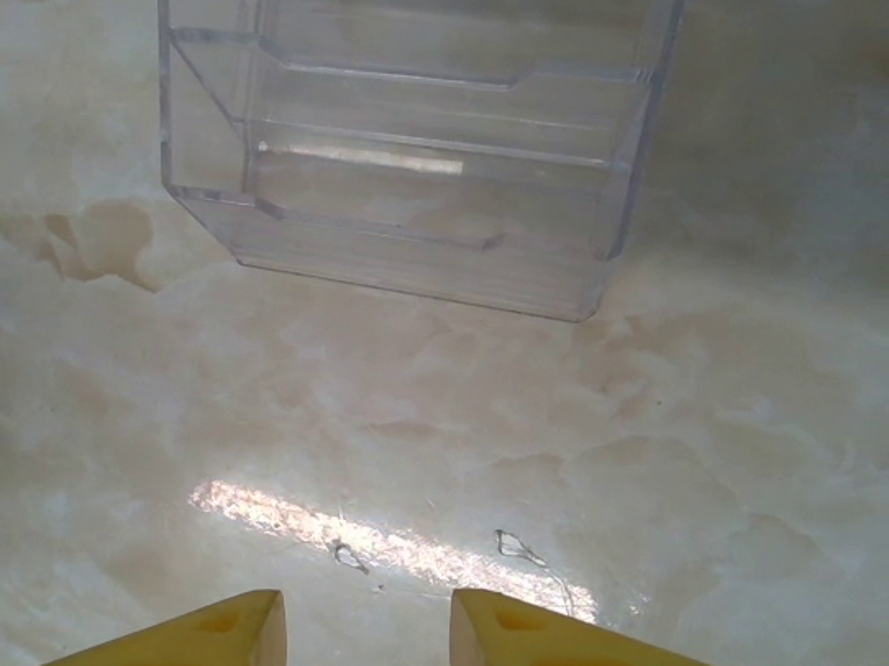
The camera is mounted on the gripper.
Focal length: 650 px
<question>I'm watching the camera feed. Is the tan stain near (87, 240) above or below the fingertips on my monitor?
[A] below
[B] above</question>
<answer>B</answer>
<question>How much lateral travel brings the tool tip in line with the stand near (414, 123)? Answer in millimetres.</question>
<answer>14 millimeters to the right</answer>
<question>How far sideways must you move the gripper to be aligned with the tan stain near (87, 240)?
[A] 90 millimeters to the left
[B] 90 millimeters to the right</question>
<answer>A</answer>
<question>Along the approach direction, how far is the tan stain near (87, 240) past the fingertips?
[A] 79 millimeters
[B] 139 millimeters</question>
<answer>B</answer>
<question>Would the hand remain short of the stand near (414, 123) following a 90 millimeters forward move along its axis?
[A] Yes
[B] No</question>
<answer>A</answer>
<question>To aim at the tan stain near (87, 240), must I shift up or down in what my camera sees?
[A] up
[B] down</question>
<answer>A</answer>
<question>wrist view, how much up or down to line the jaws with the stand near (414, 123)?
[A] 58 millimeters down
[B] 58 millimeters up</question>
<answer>B</answer>
